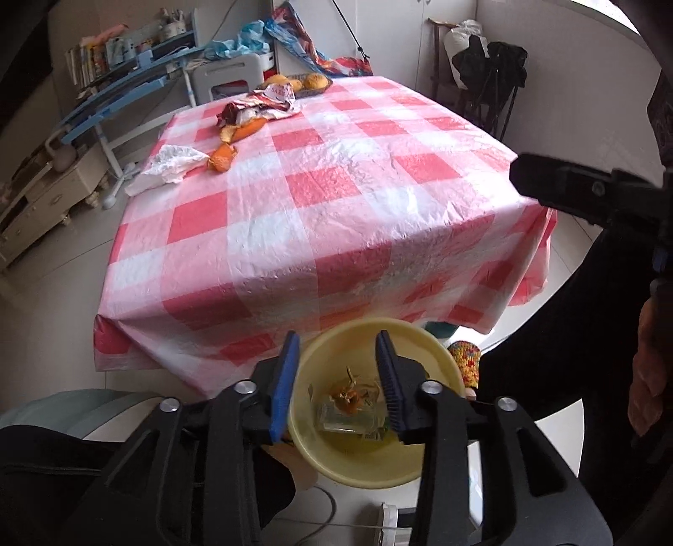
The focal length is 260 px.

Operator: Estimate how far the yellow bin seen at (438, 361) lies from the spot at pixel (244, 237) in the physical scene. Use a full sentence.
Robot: Between the spot at pixel (244, 237) and the yellow bin seen at (438, 361), the distance is 283mm.
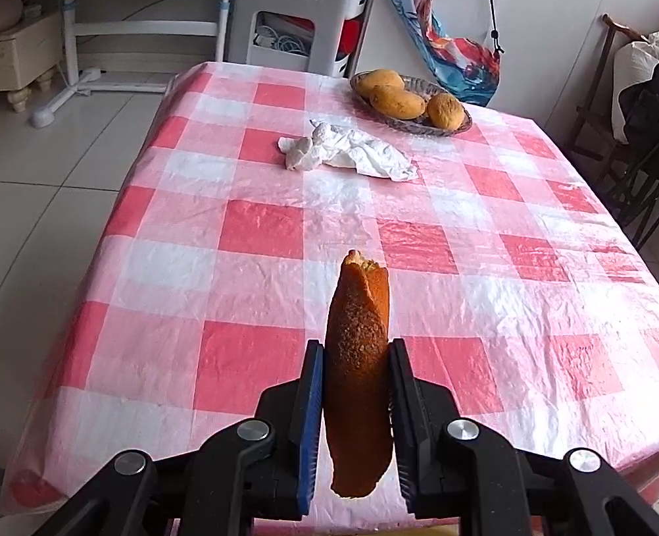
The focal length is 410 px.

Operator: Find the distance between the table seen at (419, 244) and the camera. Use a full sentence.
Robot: The table seen at (419, 244) has a depth from the camera of 294mm.
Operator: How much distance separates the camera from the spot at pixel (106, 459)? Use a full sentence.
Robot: From the lens, the spot at pixel (106, 459) is about 147mm away.
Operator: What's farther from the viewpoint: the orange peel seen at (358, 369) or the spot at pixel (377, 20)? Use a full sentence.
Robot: Comparing how far the orange peel seen at (358, 369) and the spot at pixel (377, 20) are from the camera, the farther is the spot at pixel (377, 20).
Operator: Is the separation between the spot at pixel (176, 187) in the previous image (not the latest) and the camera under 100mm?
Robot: No.
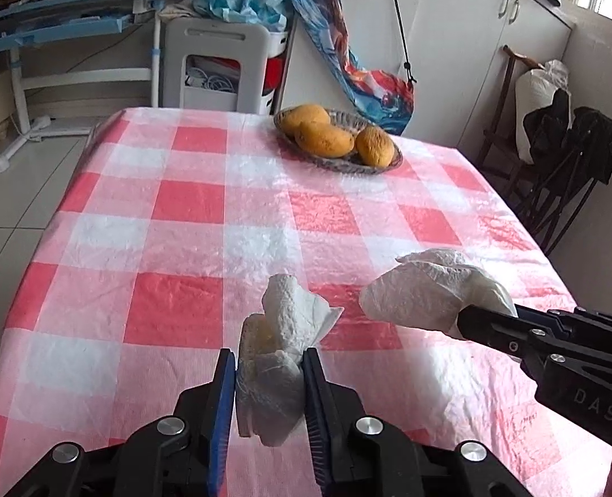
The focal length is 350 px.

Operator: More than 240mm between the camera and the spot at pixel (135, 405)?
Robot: No.
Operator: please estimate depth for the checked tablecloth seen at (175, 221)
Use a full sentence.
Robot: Seen from the camera, the checked tablecloth seen at (175, 221) lies at a depth of 245mm.
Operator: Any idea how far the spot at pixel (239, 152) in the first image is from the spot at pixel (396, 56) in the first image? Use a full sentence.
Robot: From the spot at pixel (239, 152) in the first image to the spot at pixel (396, 56) in the first image it is 1353mm.
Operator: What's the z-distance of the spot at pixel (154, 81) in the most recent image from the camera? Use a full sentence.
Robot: The z-distance from the camera to the spot at pixel (154, 81) in the most recent image is 1022mm.
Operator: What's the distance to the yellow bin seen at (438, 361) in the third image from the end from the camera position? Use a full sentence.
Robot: Looking through the camera, the yellow bin seen at (438, 361) in the third image from the end is about 313mm away.
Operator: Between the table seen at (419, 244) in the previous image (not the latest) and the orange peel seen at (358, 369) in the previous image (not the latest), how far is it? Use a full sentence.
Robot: The orange peel seen at (358, 369) in the previous image (not the latest) and the table seen at (419, 244) in the previous image (not the latest) sit about 199mm from each other.
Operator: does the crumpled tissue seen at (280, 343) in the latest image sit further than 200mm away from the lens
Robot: No.
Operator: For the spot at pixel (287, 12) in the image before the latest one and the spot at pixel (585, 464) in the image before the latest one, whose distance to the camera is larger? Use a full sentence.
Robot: Measured from the camera, the farther of the spot at pixel (287, 12) in the image before the latest one and the spot at pixel (585, 464) in the image before the latest one is the spot at pixel (287, 12) in the image before the latest one.
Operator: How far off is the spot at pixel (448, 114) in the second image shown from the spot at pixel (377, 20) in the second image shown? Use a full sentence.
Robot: The direct distance between the spot at pixel (377, 20) in the second image shown and the spot at pixel (448, 114) in the second image shown works out to 870mm.
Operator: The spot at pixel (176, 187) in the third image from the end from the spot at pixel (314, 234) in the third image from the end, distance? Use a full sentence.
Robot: The spot at pixel (176, 187) in the third image from the end and the spot at pixel (314, 234) in the third image from the end sit about 174mm from each other.
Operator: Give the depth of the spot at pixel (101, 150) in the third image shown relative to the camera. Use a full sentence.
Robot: Along the camera's viewing axis, the spot at pixel (101, 150) in the third image shown is 286mm out.
